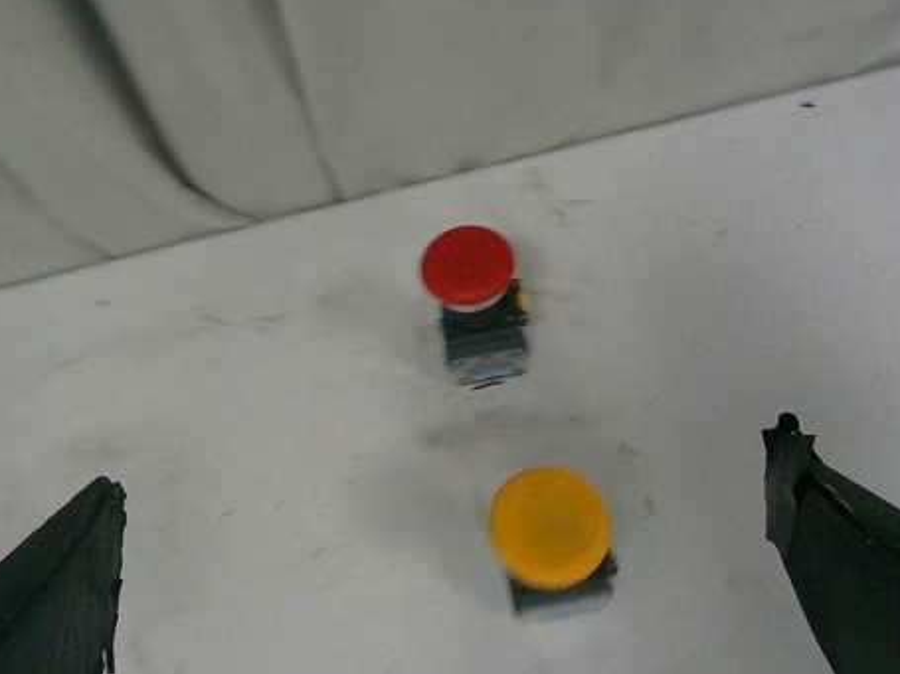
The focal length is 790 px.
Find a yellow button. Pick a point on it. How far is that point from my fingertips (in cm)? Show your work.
Where the fingertips would meet: pixel (411, 481), depth ≈ 10.0 cm
Yellow button: pixel (546, 528), depth ≈ 24.6 cm
Ahead = object depth − fingertip depth = 24.6 − 10.0 = 14.6 cm
Right of the fingertips ≈ 5.4 cm
Down from the fingertips ≈ 4.8 cm
Total distance = √(ahead² + right² + down²) = √(14.6² + 5.4² + 4.8²) = 16.3 cm
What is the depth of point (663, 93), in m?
0.391
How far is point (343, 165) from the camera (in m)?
0.407
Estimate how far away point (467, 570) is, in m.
0.320
